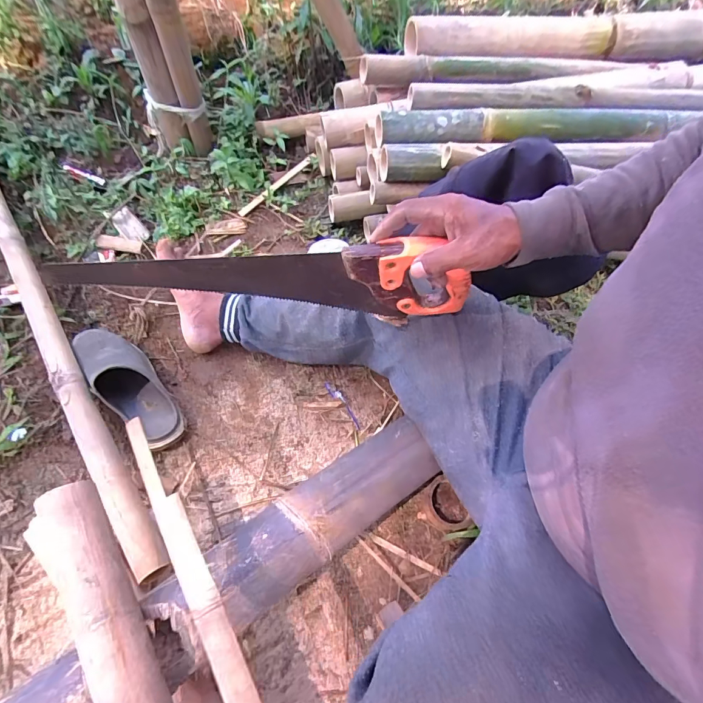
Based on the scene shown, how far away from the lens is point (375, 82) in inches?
34.88

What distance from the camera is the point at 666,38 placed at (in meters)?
1.020

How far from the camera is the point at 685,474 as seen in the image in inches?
6.91

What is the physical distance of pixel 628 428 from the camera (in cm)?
22.2

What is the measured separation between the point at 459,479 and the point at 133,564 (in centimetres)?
44.5

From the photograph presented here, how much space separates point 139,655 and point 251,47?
120.5cm

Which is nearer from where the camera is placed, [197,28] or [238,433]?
[238,433]

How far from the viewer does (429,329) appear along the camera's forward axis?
508 mm

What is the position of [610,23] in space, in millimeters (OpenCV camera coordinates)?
(610, -765, 987)

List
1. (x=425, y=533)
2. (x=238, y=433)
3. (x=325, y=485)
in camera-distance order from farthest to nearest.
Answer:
(x=238, y=433), (x=425, y=533), (x=325, y=485)

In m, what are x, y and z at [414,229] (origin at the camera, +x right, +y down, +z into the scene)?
(0.065, -0.124, 0.420)

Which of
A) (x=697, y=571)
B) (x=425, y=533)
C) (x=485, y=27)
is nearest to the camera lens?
(x=697, y=571)

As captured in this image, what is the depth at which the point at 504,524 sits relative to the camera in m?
0.356

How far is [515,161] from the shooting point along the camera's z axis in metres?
0.459

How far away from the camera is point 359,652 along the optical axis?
1.676 feet

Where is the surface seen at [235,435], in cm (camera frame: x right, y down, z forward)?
(-20.5, 15.2, 67.0)

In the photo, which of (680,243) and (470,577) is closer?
(680,243)

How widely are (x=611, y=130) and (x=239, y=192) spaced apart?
0.797 m

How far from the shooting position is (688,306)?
19.8cm

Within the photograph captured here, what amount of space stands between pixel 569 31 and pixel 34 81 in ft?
4.207

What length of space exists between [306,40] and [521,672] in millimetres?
1226

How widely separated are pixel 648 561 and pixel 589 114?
0.899 meters

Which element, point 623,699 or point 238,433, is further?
point 238,433
